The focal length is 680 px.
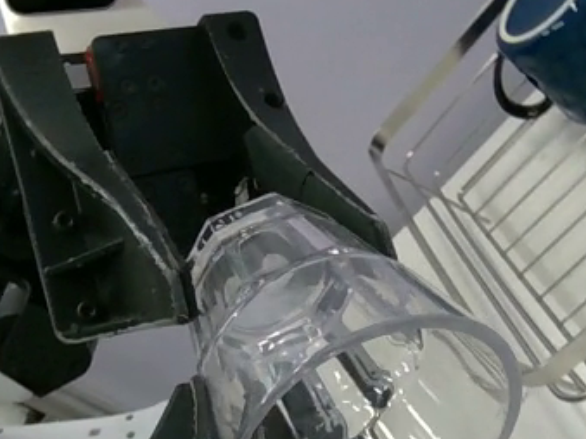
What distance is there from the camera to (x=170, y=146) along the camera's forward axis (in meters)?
0.240

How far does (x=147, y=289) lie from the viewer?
17.1 cm

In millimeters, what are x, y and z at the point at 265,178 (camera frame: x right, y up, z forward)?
(-9, 12, 219)

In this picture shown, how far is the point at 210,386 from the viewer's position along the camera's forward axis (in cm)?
13.2

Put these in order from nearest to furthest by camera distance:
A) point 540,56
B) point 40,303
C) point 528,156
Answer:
1. point 40,303
2. point 540,56
3. point 528,156

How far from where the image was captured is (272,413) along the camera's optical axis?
4.66 inches

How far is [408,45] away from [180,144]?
0.445 m

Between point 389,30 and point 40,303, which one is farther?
point 389,30

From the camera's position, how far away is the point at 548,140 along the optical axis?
1.870ft

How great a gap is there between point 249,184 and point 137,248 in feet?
0.227

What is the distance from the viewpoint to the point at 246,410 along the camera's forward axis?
0.384 feet

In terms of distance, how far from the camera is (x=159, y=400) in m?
0.810

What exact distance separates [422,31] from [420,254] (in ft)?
0.650

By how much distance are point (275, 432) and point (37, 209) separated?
0.434ft

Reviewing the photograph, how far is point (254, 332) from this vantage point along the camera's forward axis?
12.9 centimetres

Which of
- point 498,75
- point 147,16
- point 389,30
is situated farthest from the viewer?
point 389,30

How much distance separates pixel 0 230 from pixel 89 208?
128mm

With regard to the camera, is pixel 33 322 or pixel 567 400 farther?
pixel 567 400

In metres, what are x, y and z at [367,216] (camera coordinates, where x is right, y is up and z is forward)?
(0.019, 0.000, 0.184)

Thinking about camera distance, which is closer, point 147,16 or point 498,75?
point 147,16

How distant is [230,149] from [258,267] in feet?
0.345

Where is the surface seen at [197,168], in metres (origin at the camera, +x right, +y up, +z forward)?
(-0.034, 0.018, 0.245)

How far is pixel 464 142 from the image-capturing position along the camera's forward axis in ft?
2.248
